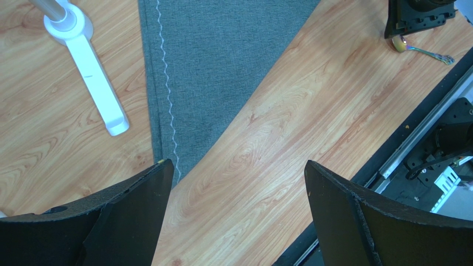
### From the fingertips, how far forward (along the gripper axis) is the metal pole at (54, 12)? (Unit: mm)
The metal pole at (54, 12): 250 mm.

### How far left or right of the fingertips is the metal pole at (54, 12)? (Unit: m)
Roughly 0.252 m left for the metal pole at (54, 12).

